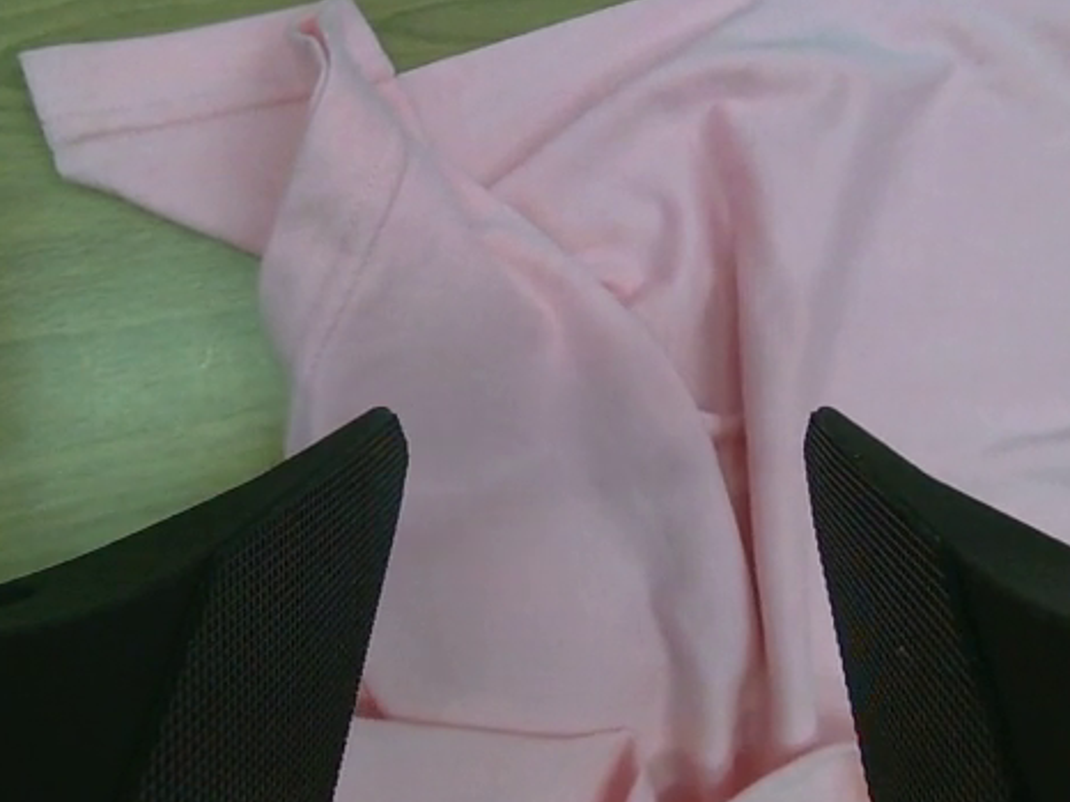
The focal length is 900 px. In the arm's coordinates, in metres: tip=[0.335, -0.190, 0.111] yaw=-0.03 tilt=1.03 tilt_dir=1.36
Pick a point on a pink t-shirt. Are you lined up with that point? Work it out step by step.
Pink t-shirt: at (1022, 226)
Where the gripper would land if it went straight down: (508, 420)
Offset right in the picture ≈ 0.171 m
Offset up in the picture ≈ 0.064 m
Picture right, in the arm's axes = (cos(yaw), sin(yaw)) = (cos(-0.03), sin(-0.03)) = (1.000, -0.030)
Picture up, in the arm's axes = (-sin(yaw), cos(yaw)) = (0.030, 1.000)
Move = offset right × picture right + offset up × picture up = 0.171 × (1.000, -0.030) + 0.064 × (0.030, 1.000) = (0.173, 0.059) m
Target = tip + move = (0.335, -0.190) + (0.173, 0.059) = (0.508, -0.131) m
Length of the move = √(0.173² + 0.059²) = 0.183 m
Lined up (within 0.02 m)? 0.183 ≥ 0.02, so no
